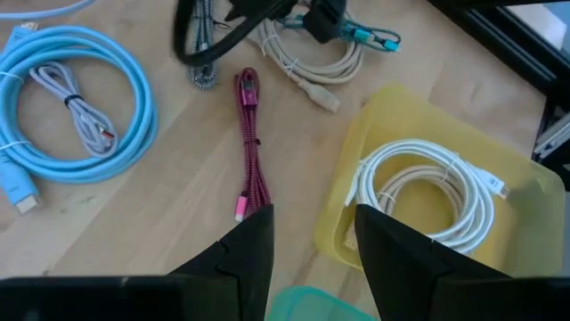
[INFO] depth to the spot at column 134, row 226: 10.2 inches.
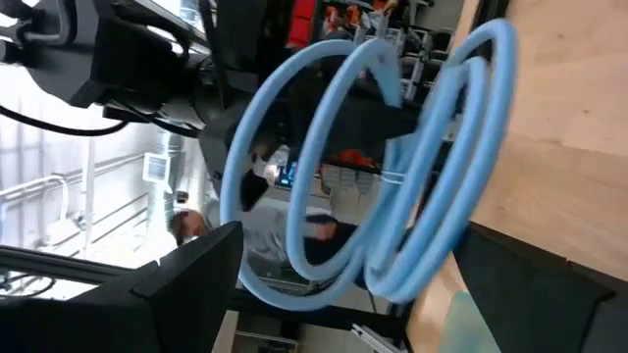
[INFO] depth to the spot at column 472, row 145: 4.5 inches.
